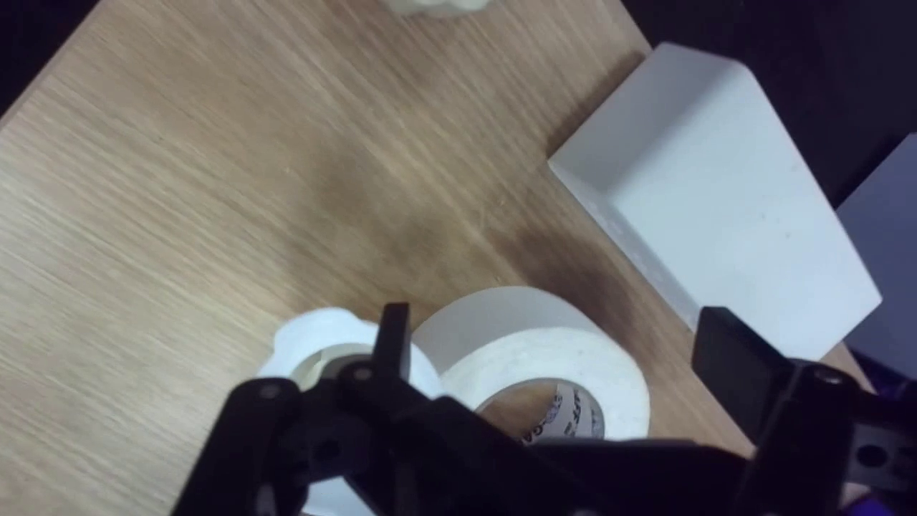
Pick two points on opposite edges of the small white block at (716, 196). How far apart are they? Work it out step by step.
Actual size ≈ 17.4 cm
Edge pixels: (621, 86), (840, 339)
Size in pixels = √((840 − 621)² + (339 − 86)²) = 335 px
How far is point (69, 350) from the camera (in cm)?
23.3
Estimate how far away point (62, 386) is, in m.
0.238
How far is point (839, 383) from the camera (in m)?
0.114
